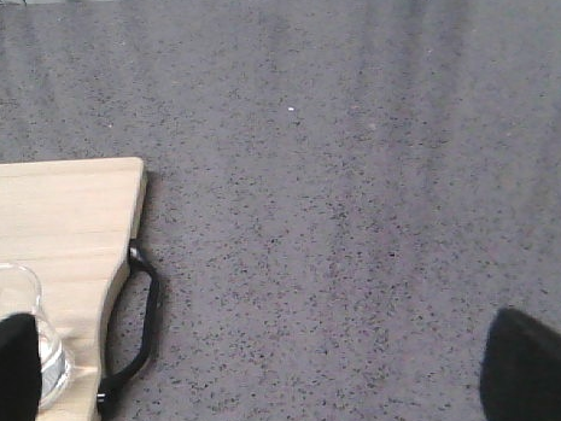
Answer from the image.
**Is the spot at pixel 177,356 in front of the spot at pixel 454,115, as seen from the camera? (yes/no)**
yes

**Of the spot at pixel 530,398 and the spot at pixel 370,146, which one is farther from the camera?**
the spot at pixel 370,146

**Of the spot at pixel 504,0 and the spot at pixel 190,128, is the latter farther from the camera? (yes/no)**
no

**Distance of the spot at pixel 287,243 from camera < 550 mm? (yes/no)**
yes

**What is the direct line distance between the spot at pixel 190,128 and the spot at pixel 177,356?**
218 mm

